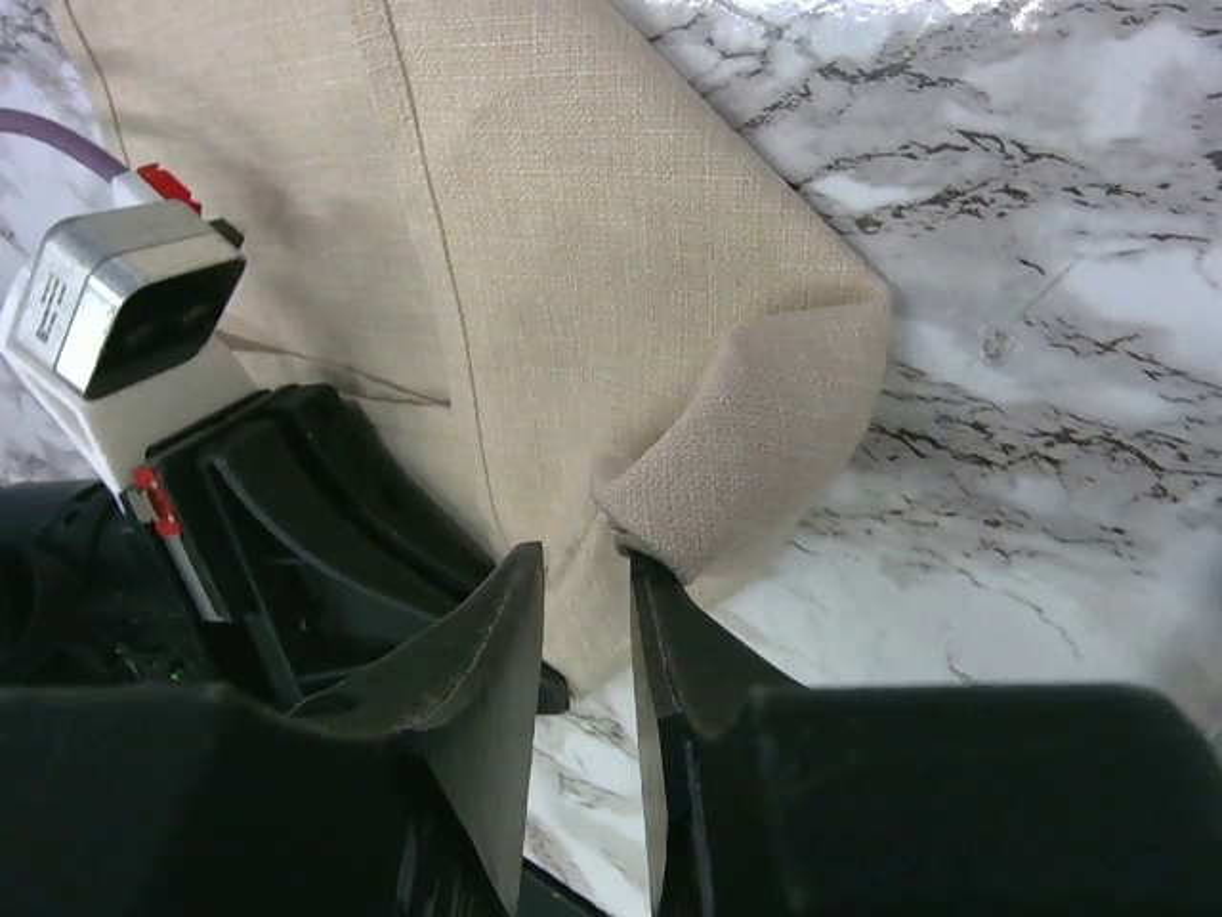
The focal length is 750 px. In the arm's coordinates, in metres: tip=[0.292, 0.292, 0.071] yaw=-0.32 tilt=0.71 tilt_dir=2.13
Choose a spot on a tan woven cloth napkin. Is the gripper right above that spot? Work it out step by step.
Tan woven cloth napkin: at (575, 304)
Where the gripper would land: (708, 464)
Gap right in the image ≈ -0.036 m
Gap up in the image ≈ 0.036 m
Image right, in the arm's axes = (cos(yaw), sin(yaw)) = (cos(-0.32), sin(-0.32)) = (0.949, -0.315)
Image up, in the arm's axes = (-sin(yaw), cos(yaw)) = (0.315, 0.949)
Move = gap right × image right + gap up × image up = -0.036 × (0.949, -0.315) + 0.036 × (0.315, 0.949) = (-0.023, 0.046) m
Target = tip + move = (0.292, 0.292) + (-0.023, 0.046) = (0.269, 0.338) m
Distance to move = √((-0.023)² + 0.046²) = 0.051 m
Lined up (within 0.02 m)? 0.051 ≥ 0.02, so no
